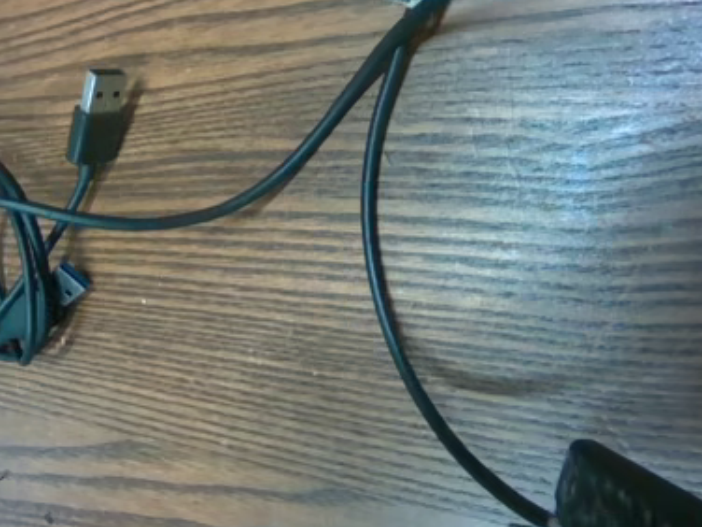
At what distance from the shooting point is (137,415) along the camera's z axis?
0.192 m

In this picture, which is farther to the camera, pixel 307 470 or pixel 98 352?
pixel 98 352

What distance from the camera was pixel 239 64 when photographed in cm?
16.6

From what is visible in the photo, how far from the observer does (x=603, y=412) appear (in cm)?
13.5

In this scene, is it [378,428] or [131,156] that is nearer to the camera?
[378,428]

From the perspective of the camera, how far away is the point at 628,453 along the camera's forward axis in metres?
0.134

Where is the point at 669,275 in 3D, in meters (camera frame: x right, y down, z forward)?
(0.063, 0.002, 0.128)

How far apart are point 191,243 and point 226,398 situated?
4.7 cm

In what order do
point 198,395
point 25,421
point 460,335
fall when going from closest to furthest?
point 460,335
point 198,395
point 25,421

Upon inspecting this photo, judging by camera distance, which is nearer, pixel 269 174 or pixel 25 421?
pixel 269 174

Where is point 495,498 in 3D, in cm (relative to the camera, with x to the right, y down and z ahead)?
(3.3, 5.4, 14.6)

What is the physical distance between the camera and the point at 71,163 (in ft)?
0.645

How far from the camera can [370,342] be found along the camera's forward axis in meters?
0.156

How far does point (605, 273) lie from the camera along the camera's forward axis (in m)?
0.133

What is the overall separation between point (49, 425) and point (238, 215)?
114mm

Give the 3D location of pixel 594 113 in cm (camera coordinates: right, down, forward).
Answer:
(5.0, -3.1, 13.1)

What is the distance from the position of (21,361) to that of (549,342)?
0.167 m

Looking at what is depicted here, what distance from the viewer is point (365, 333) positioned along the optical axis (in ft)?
0.514

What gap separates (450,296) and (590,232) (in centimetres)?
3.3

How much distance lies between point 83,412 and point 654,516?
0.592 ft

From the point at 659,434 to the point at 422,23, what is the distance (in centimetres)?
10.3

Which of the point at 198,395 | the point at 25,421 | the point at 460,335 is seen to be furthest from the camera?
the point at 25,421

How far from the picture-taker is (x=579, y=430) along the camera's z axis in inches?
5.41
